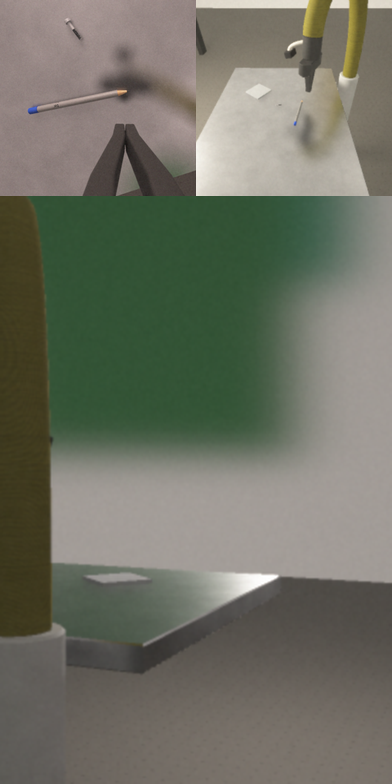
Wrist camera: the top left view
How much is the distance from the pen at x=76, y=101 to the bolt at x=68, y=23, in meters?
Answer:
It comes to 0.096 meters.
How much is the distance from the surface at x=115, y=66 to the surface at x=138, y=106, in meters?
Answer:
It comes to 0.064 meters.
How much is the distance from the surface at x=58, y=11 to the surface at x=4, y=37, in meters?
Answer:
It comes to 0.079 meters.
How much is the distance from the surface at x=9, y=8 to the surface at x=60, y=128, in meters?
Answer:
It comes to 0.165 meters.
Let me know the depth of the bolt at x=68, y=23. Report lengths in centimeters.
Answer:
That's 17.9 centimeters.
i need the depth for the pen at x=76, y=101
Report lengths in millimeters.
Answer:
202 millimeters or so.
